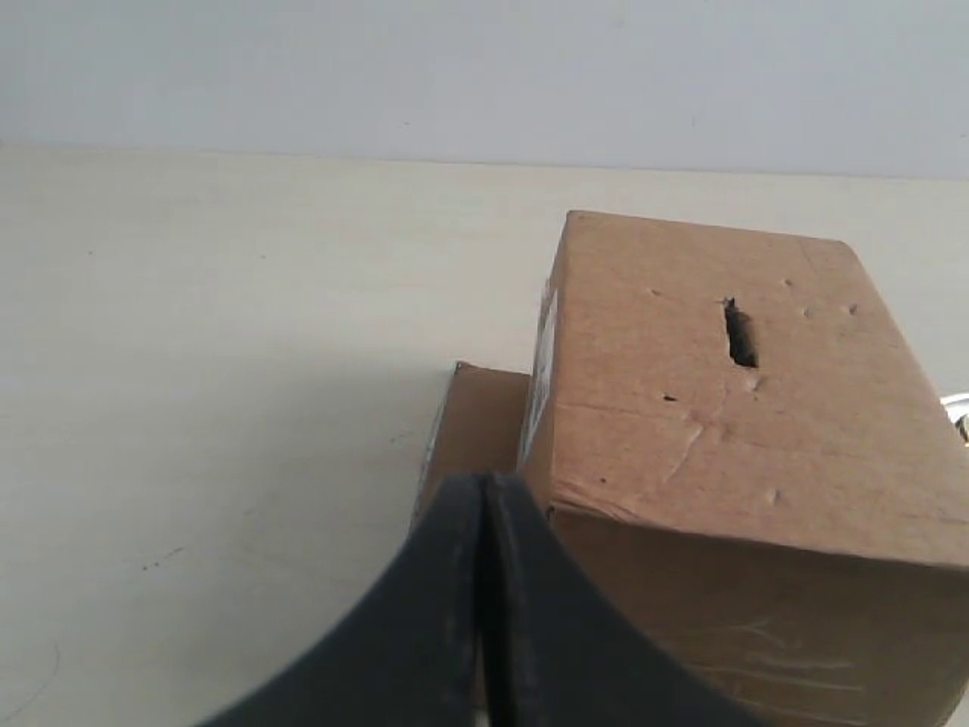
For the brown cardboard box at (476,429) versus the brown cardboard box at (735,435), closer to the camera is the brown cardboard box at (735,435).
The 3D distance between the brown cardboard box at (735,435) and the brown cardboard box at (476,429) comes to seventeen centimetres.
